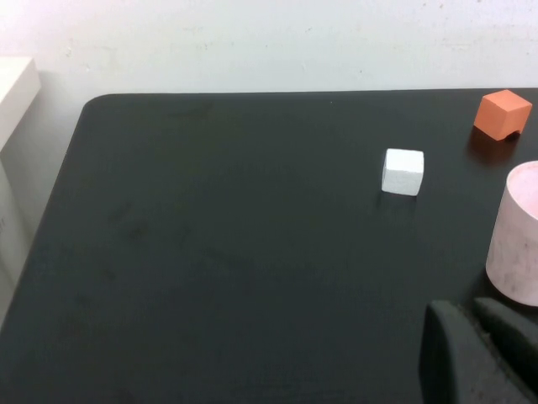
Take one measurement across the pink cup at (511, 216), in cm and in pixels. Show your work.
Physical size ≈ 9.8 cm
Opposite edges: (511, 170), (511, 299)
Size in the image = 299 − 170 = 129 px
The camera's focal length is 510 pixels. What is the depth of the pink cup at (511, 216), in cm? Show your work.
Distance = focal length × physical size ÷ size in the image = 510 × 9.8 ÷ 129 = 38.7 cm
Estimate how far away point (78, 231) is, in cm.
44.3
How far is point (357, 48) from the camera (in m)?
0.620
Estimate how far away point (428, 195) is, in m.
0.490
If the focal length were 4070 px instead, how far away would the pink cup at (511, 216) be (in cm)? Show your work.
Distance = focal length × physical size ÷ size in the image = 4070 × 9.8 ÷ 129 = 309.2 cm
